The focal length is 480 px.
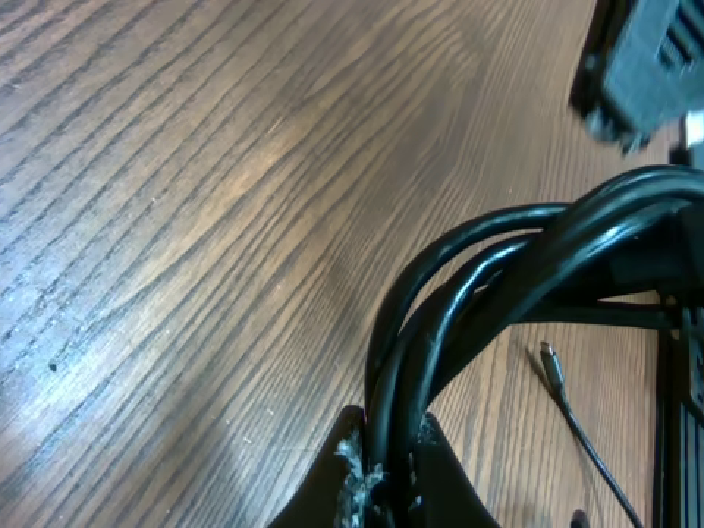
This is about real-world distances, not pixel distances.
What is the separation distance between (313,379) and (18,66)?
14.7 centimetres

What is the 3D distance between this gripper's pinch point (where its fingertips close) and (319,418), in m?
0.103

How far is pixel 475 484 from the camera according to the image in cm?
23.2

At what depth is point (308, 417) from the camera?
0.190m

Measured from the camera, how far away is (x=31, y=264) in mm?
151

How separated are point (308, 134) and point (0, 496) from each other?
0.172m

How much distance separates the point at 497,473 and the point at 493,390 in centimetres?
4.2

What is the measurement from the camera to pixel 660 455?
0.353 metres

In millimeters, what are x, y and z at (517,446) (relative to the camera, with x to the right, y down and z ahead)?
(92, 102, 257)

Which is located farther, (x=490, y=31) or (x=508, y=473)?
(x=490, y=31)

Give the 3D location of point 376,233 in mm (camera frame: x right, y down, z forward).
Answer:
(13, -15, 238)

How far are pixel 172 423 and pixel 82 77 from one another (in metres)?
0.123

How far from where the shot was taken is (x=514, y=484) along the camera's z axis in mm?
248

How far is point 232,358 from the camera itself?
17.8 cm

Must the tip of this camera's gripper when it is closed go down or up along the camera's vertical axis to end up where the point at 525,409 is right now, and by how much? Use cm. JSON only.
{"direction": "down", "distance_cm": 5.2}

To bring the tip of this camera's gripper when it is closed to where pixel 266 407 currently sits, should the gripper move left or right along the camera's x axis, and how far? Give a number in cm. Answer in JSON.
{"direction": "left", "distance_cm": 4.0}

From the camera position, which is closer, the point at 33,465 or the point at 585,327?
the point at 33,465

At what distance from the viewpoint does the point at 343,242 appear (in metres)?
0.225

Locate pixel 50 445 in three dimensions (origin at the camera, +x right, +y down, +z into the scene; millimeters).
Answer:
(-84, 51, 141)

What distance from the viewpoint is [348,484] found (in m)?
0.065

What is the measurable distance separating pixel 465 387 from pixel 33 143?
21.0 centimetres

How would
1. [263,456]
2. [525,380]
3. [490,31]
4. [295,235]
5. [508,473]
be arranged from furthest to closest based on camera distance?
[490,31]
[525,380]
[508,473]
[295,235]
[263,456]

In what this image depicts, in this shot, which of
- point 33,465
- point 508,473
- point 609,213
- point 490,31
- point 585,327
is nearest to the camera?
point 609,213

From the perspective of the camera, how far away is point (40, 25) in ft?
0.564

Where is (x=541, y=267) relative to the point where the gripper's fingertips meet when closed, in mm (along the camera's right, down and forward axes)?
(21, -33, -24)

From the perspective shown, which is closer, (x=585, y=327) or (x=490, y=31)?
(x=585, y=327)

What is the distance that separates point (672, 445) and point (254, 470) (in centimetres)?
34.8
